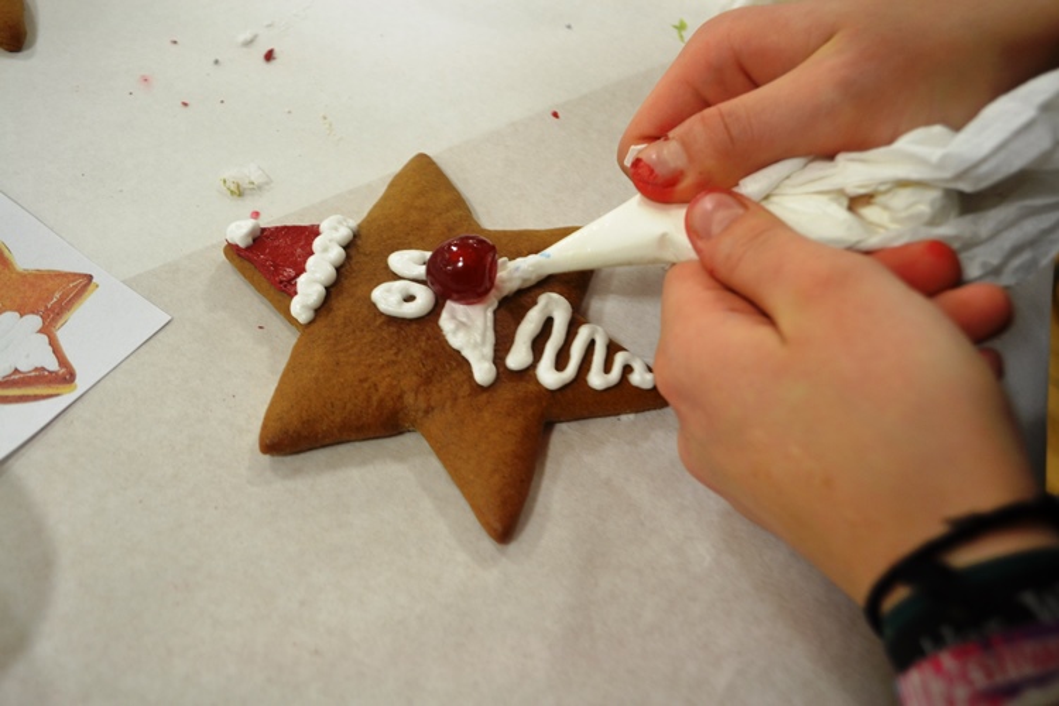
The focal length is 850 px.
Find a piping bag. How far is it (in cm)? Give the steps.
Position in the image: (616, 242)
Opposite edges: (513, 267), (682, 225)
Size in pixels = √((682 - 513)² + (267 - 225)²) = 174 px
True size ≈ 4.6 cm
Depth = focal length × true size / size in pixels = 850 × 4.6 / 174 = 22.5 cm
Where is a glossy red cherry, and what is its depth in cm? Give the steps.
Position in the image: (462, 268)
Opposite edges: (429, 287), (496, 252)
Size in pixels = √((496 - 429)² + (287 - 252)²) = 76 px
True size ≈ 2.0 cm
Depth = focal length × true size / size in pixels = 850 × 2.0 / 76 = 22.4 cm
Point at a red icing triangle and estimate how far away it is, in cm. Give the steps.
Position in the image: (281, 254)
Opposite edges: (254, 266), (319, 233)
Size in pixels = √((319 - 254)² + (266 - 233)²) = 73 px
True size ≈ 2.1 cm
Depth = focal length × true size / size in pixels = 850 × 2.1 / 73 = 24.5 cm
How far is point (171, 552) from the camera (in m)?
0.227
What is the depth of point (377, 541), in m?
0.226
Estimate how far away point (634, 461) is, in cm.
23.4
